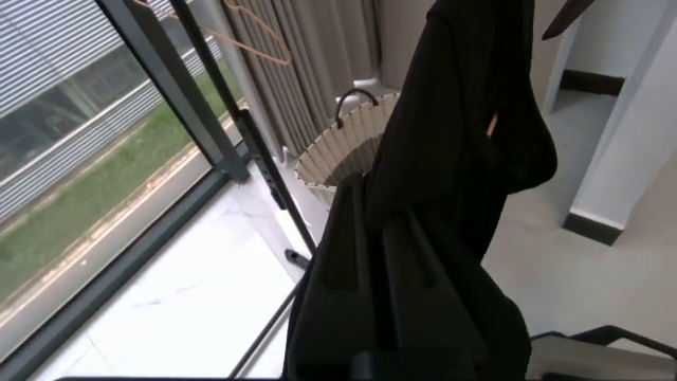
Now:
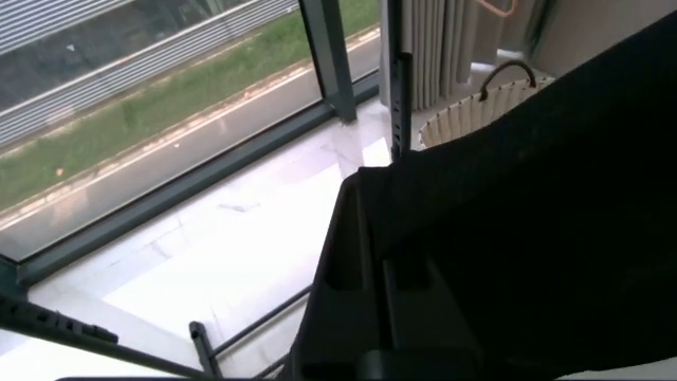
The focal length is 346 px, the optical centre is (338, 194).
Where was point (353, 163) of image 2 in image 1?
[264, 216]
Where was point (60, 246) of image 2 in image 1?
out of view
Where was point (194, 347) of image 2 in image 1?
out of view
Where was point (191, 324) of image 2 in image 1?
out of view
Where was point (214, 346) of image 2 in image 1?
out of view
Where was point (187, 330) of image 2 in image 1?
out of view
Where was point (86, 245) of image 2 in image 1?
out of view
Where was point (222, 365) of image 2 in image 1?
out of view
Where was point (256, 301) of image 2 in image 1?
out of view
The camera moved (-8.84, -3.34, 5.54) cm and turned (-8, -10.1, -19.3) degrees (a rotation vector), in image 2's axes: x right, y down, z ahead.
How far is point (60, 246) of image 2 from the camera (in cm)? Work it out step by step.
In image 1: out of view, so can't triangulate
Depth ≈ 125.6 cm
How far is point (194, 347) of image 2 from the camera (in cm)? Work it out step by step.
In image 1: out of view, so can't triangulate
Depth ≈ 110.1 cm
